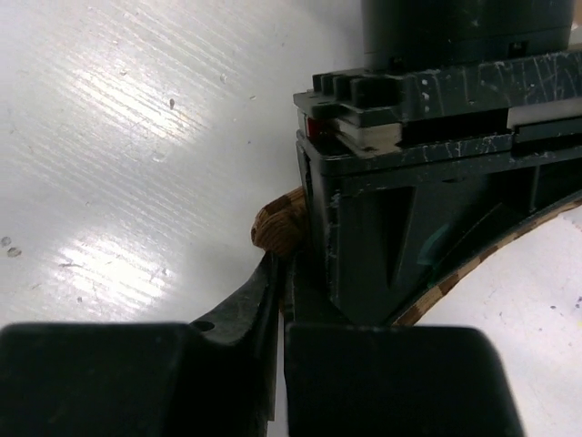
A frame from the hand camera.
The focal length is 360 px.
What's the z-distance of the surface at [347, 101] from the camera?
About 9.5 centimeters.

How much distance separates the camera from the surface at [373, 82]?
About 8.2 centimeters.

Find the distance between the surface at [524, 298] and the camera.
About 17.8 centimeters.

what depth is the surface at [461, 106] at
About 8.1 centimeters.

From this vantage point, how far off is the surface at [456, 205]?
About 10.7 centimeters.

From this vantage point, how far off is the surface at [500, 157]?
About 8.8 centimeters.

